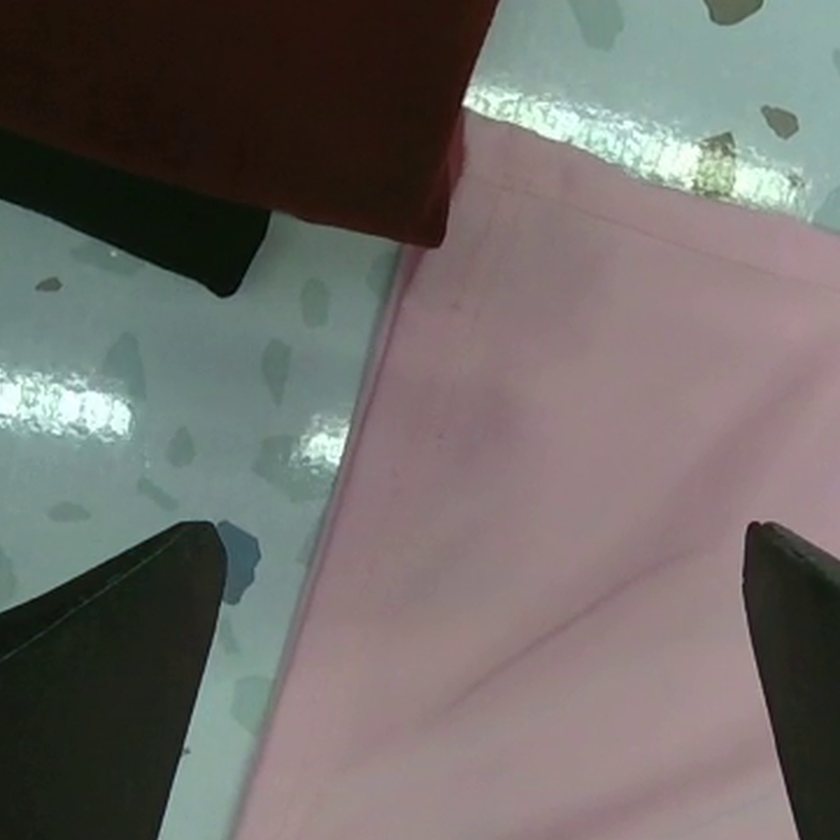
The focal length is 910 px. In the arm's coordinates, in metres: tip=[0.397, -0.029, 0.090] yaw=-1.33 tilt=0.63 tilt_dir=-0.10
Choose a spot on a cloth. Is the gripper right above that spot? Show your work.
Cloth: at (517, 748)
Where the gripper would land: (415, 410)
Offset right in the image ≈ 0.028 m
Offset up in the image ≈ -0.102 m
Image right, in the arm's axes = (cos(yaw), sin(yaw)) = (cos(-1.33), sin(-1.33)) = (0.238, -0.971)
Image up, in the arm's axes = (-sin(yaw), cos(yaw)) = (0.971, 0.238)
Move = offset right × image right + offset up × image up = 0.028 × (0.238, -0.971) + (-0.102) × (0.971, 0.238) = (-0.092, -0.051) m
Goal = tip + move = (0.397, -0.029) + (-0.092, -0.051) = (0.305, -0.080) m
Distance to move = √((-0.092)² + (-0.051)²) = 0.105 m
Lined up (within 0.02 m)? 0.105 ≥ 0.02, so no
